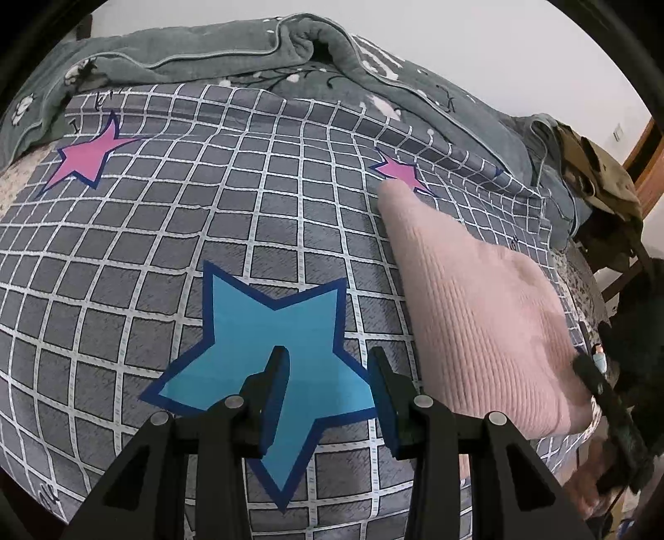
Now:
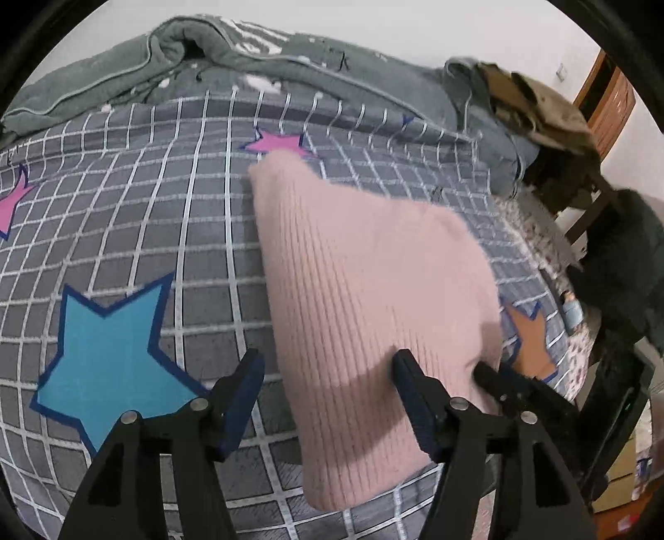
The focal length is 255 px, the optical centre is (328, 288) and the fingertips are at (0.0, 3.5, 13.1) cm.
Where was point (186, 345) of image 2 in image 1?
[368, 349]
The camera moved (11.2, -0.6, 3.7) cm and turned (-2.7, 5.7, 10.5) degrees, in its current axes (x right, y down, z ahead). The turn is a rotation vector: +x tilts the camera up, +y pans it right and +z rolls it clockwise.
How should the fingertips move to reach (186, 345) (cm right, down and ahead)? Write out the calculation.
Same point in image 1: (368, 349)
Lens distortion: too large to triangulate
Estimated depth ≈ 14.7 cm
Right of the camera ≈ -9.4 cm
Down from the camera ≈ 3.7 cm
From the fingertips = (right, down, depth) - fingertips = (-9.4, 3.7, 14.7) - (0.0, 3.5, 13.1) = (-9.4, 0.2, 1.6) cm
Between the fingers? no
